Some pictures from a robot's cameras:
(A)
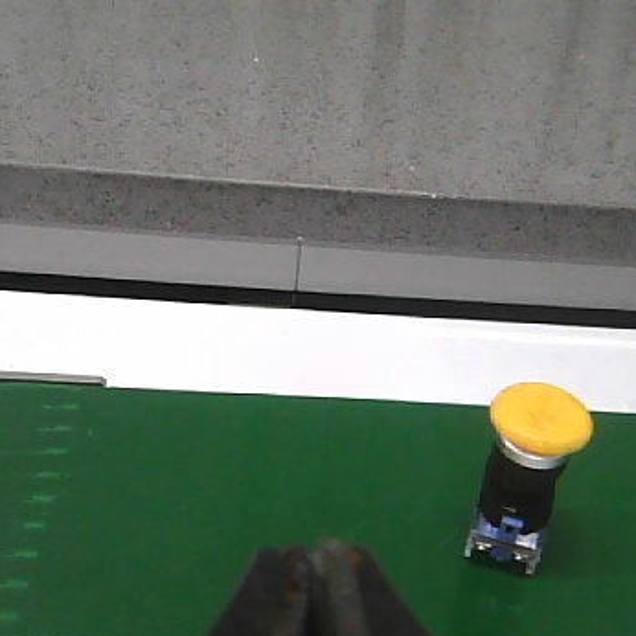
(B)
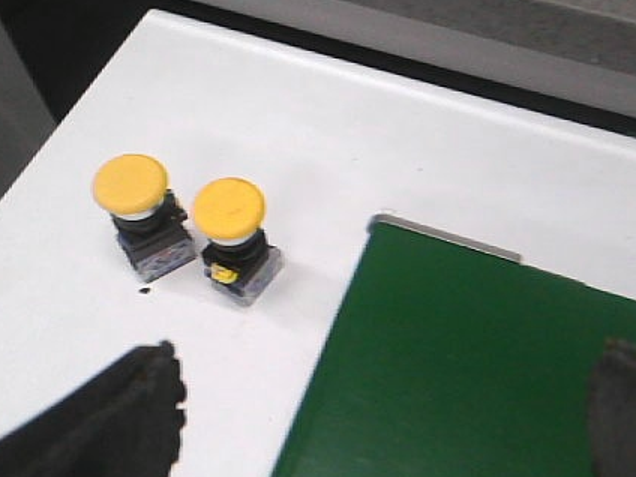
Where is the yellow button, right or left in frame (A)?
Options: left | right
right
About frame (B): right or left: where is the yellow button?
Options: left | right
left
